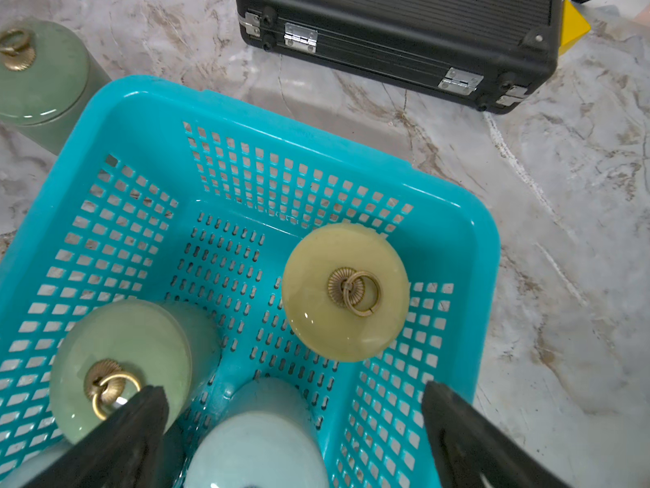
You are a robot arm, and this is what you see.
If the camera pans steadily, which direction, right or left, makes the black case at [427, 46] drop out of view soonest?
1. right 2. left
Answer: 2
Which way does the basket at [189, 187] travel if it's shoved inward, toward the photo's middle, right or left?
1. left 2. right
Answer: 2
Would the basket at [189, 187] be cut away before the middle if you cropped the photo bit by bit from its left side?
1. yes 2. no
Answer: 1
